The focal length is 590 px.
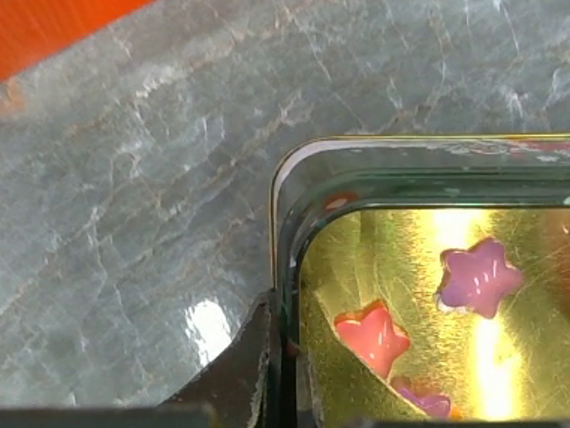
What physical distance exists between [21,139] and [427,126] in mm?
154

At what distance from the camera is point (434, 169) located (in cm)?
12.7

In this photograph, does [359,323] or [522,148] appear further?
[359,323]

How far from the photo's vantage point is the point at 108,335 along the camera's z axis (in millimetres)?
221

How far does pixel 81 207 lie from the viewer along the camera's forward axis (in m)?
0.223

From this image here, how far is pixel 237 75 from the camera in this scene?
8.83 inches

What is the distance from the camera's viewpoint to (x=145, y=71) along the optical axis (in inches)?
8.84

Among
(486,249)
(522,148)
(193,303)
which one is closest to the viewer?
(522,148)

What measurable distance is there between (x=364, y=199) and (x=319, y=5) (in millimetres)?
123

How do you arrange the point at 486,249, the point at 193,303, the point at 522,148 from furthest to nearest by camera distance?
the point at 193,303 > the point at 486,249 > the point at 522,148

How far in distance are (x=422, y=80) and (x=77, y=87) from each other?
13.1cm

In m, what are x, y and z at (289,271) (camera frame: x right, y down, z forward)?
(0.001, 0.013, 0.128)

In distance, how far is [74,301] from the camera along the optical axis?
0.222 meters

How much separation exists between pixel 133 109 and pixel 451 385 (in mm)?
149

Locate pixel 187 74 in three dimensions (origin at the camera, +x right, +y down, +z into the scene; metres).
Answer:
(-0.037, -0.053, 0.224)

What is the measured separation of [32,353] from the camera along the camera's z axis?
0.726 feet

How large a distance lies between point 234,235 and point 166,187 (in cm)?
3.1

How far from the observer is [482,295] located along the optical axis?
0.515 ft

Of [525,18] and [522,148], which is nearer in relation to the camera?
[522,148]

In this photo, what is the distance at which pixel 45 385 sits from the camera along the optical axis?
221 millimetres

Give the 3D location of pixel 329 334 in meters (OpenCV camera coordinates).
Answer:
(0.009, 0.023, 0.111)

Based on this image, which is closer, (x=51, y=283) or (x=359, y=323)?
(x=359, y=323)

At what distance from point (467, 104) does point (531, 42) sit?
0.035 metres
